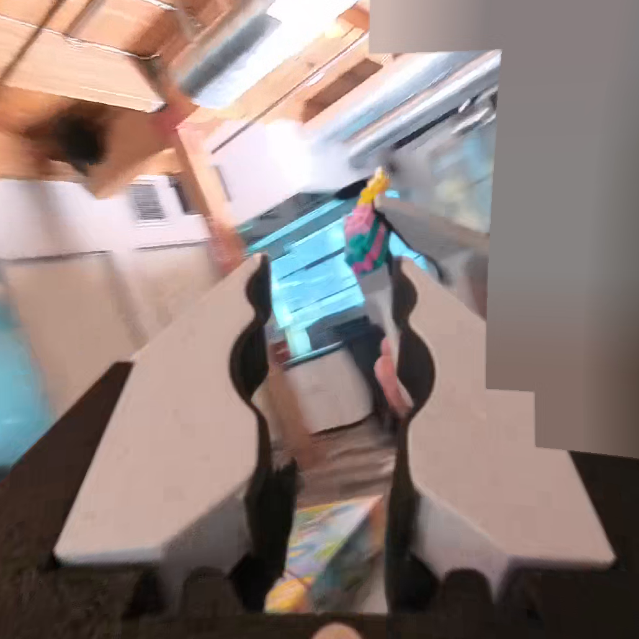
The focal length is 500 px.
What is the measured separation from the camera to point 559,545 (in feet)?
0.21

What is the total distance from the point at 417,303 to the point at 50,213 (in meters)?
4.91

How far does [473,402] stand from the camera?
0.09m

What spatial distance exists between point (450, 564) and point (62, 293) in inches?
186.94

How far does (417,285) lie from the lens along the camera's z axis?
0.383 feet

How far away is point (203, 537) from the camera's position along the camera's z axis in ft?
0.22

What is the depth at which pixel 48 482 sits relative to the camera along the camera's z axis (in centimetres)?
7.3

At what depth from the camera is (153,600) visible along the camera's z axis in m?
0.06

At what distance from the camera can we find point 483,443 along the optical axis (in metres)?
0.08

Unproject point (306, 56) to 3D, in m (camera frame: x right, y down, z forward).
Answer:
(-0.110, -2.519, 4.731)

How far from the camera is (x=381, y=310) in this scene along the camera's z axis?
201 millimetres

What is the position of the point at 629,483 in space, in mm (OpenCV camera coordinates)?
(45, 24, 71)

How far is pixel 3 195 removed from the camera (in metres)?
4.07

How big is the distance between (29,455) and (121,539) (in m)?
0.02

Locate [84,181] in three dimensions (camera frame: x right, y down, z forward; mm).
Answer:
(-2168, -1282, 4666)
